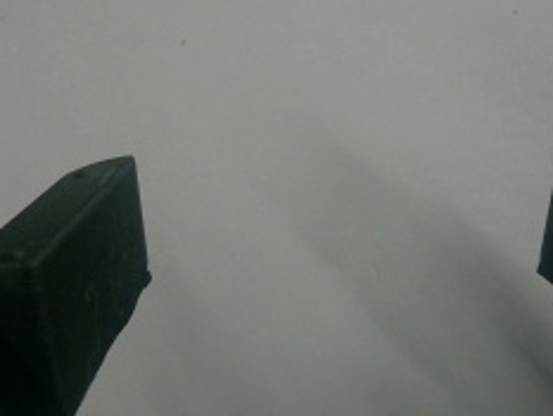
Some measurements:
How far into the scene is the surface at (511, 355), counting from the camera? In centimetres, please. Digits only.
11.8
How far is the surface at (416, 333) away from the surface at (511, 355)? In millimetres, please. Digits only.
22
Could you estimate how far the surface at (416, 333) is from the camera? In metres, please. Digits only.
0.126
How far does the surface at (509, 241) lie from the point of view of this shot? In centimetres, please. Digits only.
12.7
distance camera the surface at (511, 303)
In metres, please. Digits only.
0.122
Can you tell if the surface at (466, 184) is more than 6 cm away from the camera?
yes
